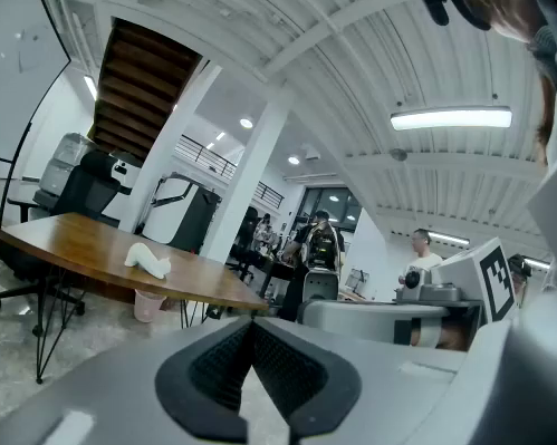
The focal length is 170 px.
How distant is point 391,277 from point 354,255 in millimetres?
1341

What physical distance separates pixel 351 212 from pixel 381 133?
460.3 cm

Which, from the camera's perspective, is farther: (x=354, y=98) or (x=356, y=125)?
(x=356, y=125)

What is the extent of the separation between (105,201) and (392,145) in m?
3.173

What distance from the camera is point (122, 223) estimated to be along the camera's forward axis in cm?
115.0

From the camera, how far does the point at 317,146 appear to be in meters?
2.467

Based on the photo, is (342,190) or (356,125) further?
(342,190)

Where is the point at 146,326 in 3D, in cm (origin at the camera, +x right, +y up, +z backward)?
(-103.3, -83.2, -94.4)

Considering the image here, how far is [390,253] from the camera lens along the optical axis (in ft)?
15.526

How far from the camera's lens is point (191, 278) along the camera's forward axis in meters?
0.600

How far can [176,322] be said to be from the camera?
1204mm

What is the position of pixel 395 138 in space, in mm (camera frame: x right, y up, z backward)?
(1576, 1117, -1973)

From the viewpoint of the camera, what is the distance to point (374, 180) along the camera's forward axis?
3063 millimetres

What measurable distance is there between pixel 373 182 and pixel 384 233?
7.727 ft

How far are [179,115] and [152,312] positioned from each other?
1.883 meters

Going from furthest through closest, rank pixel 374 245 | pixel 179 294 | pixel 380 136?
pixel 374 245
pixel 380 136
pixel 179 294

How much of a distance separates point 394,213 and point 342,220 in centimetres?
278.7

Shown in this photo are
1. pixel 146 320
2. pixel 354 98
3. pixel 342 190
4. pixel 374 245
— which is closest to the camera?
pixel 146 320

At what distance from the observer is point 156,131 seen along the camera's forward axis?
7.052ft

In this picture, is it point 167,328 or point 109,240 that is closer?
point 109,240

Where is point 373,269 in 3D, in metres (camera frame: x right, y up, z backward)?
(2.947, -1.378, -4.838)

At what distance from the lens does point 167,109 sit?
189.8cm

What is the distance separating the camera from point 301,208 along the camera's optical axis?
7818mm
